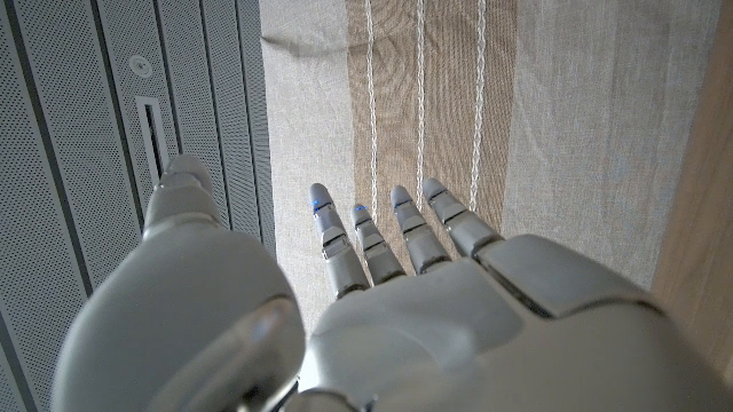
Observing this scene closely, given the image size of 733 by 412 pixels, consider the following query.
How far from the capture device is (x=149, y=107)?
1042mm

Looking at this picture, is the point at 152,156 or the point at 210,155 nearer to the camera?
the point at 152,156

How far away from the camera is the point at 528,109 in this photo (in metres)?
0.444

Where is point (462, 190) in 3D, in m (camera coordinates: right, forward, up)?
(0.205, 0.517, 0.041)

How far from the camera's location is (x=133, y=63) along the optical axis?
987 millimetres

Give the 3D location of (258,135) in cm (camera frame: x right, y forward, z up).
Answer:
(-59.5, 148.3, 41.2)

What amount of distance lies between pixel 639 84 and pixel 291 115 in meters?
0.667

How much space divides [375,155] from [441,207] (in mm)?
452

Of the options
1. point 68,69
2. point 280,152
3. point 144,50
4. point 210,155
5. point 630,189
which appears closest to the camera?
point 630,189

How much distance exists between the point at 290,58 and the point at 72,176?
0.875 meters

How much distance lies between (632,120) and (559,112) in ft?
0.311

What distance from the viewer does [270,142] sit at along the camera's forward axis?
720 mm

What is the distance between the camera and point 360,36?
552mm

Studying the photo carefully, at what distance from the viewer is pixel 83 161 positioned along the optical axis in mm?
890

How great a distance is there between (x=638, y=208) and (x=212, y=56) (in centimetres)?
158.4

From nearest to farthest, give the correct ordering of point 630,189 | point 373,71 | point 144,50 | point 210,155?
point 630,189
point 373,71
point 144,50
point 210,155

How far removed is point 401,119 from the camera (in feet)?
1.782

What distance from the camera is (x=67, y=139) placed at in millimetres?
853

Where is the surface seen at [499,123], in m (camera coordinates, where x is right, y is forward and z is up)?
(0.254, 0.466, 0.151)

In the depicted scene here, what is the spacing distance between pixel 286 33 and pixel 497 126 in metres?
0.537

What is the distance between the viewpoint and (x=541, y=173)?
452mm

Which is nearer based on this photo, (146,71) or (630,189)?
(630,189)
